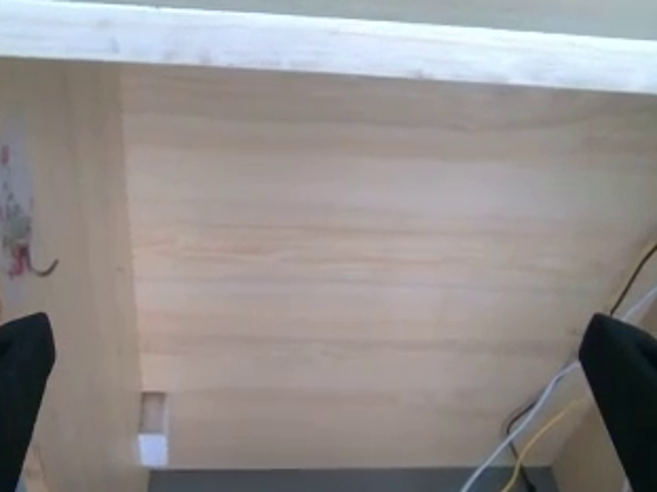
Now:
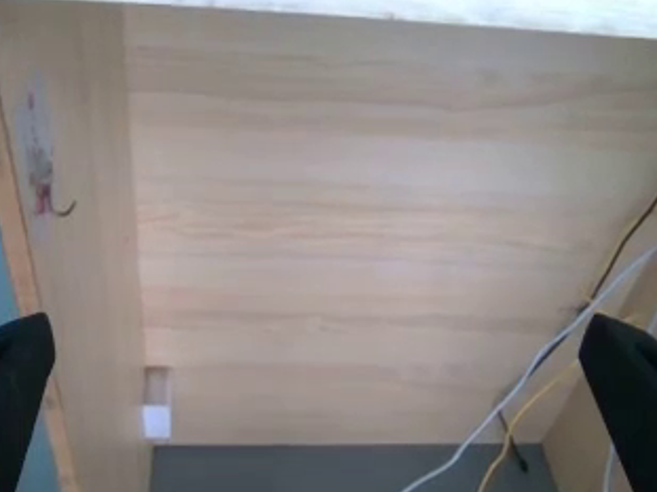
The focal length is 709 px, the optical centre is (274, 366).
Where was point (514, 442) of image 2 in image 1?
[523, 468]
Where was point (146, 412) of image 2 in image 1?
[142, 439]
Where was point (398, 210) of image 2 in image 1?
[405, 233]
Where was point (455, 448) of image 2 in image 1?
[465, 476]
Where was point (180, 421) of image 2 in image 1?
[177, 447]
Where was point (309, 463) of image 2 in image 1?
[311, 489]
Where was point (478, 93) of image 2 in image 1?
[490, 114]
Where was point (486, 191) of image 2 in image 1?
[498, 214]
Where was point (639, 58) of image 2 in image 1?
out of view
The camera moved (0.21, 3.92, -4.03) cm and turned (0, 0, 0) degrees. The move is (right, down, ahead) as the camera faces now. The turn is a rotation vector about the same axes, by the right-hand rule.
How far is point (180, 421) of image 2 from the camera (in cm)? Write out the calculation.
Same point in image 1: (177, 447)
Lens distortion: small
With the camera's turn undone = (177, 447) rotated by (0, 0, 0) degrees = (177, 447)
Shift in y = 447 - 421 = 26 px
Pixels from centre = 447 - 366 = 81 px
Depth = (focal length * move down - pixels from centre * move ahead) / shift = (709 * 3.92 - 81 * (-4.03)) / 26 = (2779.28 - (-326.43)) / 26 = 3105.71 / 26 = 119.5 cm
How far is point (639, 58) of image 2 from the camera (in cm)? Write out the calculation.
Same point in image 1: out of view, so can't triangulate
Estimated depth ≈ 80.7 cm
